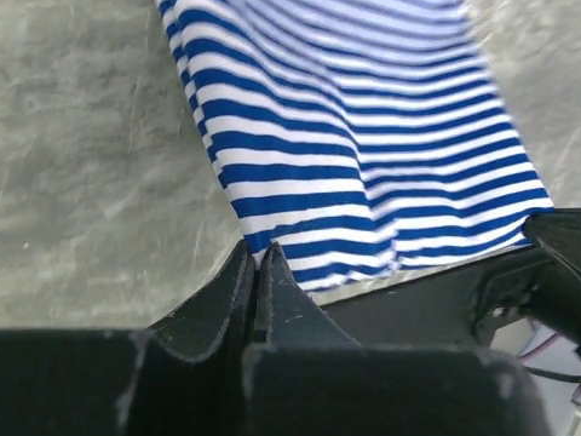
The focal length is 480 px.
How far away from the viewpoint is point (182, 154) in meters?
0.24

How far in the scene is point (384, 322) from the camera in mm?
392

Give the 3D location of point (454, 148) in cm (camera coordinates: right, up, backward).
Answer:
(8.8, 3.8, -25.5)

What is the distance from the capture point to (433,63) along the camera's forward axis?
0.915 ft

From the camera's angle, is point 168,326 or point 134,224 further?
point 134,224

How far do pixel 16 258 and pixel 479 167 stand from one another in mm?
233

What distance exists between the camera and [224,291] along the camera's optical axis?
101 mm

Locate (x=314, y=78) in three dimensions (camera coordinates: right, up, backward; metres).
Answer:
(0.012, 0.071, -0.236)

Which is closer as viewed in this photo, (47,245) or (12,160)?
(12,160)

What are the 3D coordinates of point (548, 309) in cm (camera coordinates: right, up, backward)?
(25.7, -9.0, -47.7)

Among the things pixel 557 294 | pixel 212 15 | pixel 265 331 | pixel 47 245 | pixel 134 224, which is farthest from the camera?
pixel 557 294

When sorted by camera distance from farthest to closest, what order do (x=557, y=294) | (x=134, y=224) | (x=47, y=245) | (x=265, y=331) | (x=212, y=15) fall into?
(x=557, y=294) > (x=134, y=224) > (x=47, y=245) > (x=212, y=15) > (x=265, y=331)

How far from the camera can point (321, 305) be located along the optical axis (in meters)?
0.34

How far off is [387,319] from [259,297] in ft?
1.02

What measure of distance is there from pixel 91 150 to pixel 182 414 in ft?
0.62

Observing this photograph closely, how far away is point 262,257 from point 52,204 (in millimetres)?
134

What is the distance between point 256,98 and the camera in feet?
0.60

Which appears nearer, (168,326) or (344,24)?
(168,326)

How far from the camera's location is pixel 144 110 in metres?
0.22

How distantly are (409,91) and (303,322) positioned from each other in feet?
0.70

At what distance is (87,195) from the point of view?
0.22 metres

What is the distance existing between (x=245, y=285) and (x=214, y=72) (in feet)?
0.33

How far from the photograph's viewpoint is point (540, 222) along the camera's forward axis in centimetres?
23.2
